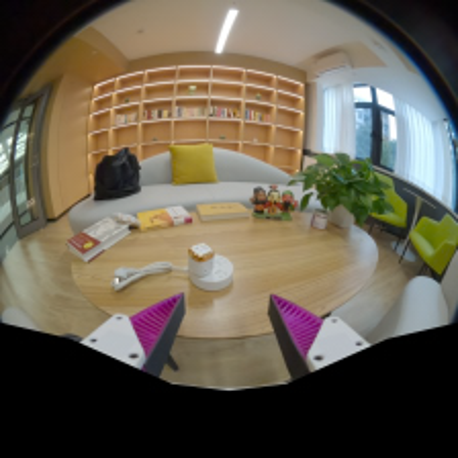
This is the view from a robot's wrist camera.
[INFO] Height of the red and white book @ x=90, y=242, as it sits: 4 cm
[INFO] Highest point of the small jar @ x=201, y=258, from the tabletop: 9 cm
